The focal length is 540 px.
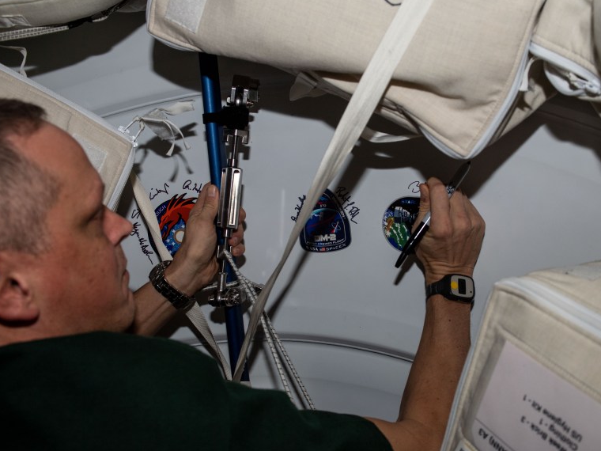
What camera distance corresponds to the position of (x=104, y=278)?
2.35 ft

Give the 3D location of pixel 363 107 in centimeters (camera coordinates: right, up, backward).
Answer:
(7, 14, -62)

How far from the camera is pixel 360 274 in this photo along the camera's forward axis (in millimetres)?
1036

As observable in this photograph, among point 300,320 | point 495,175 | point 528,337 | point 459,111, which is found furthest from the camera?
point 300,320

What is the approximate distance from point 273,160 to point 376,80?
42cm

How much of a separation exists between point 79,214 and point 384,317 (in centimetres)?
60

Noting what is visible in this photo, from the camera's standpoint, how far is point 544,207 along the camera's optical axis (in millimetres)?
831

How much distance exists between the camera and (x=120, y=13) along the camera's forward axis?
97cm

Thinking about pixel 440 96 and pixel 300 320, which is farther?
pixel 300 320

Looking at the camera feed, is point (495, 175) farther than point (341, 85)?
Yes

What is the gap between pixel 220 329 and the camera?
3.89 feet

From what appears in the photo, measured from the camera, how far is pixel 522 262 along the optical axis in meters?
0.88

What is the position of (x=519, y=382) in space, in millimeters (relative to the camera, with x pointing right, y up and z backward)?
(239, -172, -573)

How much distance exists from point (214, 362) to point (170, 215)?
0.48m

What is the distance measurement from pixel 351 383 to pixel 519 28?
831 mm

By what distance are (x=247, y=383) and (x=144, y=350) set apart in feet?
1.82

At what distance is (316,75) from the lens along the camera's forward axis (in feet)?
2.43

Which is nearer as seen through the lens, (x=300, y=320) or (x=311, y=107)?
(x=311, y=107)

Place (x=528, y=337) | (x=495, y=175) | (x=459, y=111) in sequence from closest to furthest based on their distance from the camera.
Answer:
1. (x=528, y=337)
2. (x=459, y=111)
3. (x=495, y=175)

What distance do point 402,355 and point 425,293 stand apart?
0.56 ft

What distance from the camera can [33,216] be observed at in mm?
640

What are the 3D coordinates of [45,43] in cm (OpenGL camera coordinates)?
(-46, 33, -101)

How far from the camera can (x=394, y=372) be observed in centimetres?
111
